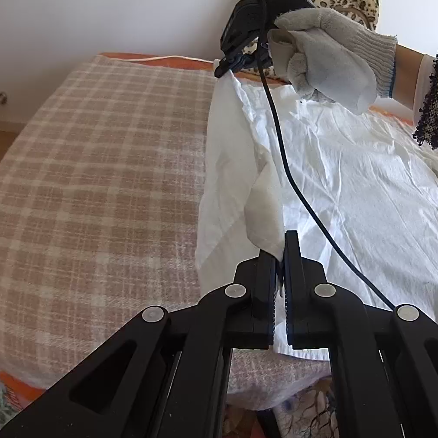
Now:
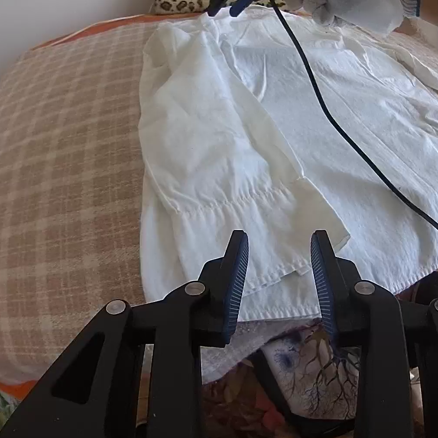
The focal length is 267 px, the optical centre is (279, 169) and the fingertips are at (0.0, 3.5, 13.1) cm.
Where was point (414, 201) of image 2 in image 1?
[436, 293]
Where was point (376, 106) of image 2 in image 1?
[416, 214]
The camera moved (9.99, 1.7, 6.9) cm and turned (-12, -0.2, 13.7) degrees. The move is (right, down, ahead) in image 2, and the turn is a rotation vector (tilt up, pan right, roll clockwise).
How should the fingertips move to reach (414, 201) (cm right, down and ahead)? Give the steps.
Match in image 1: (436, 293)
Lens distortion: too large to triangulate
Estimated depth ≈ 21.4 cm
Right of the camera ≈ 12.0 cm
Down from the camera ≈ 2.8 cm
From the fingertips = (right, down, depth) - fingertips = (12.0, 2.8, 21.4) - (0.0, 3.5, 13.1) = (12.0, -0.7, 8.3) cm
Between the fingers? no
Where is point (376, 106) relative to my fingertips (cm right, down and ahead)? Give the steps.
Match in image 1: (416, 214)
Lens distortion: too large to triangulate
Estimated depth ≈ 31.2 cm
Right of the camera ≈ 12.1 cm
Down from the camera ≈ -7.9 cm
From the fingertips = (right, down, depth) - fingertips = (12.1, -7.9, 31.2) - (0.0, 3.5, 13.1) = (12.1, -11.4, 18.1) cm
Between the fingers? no
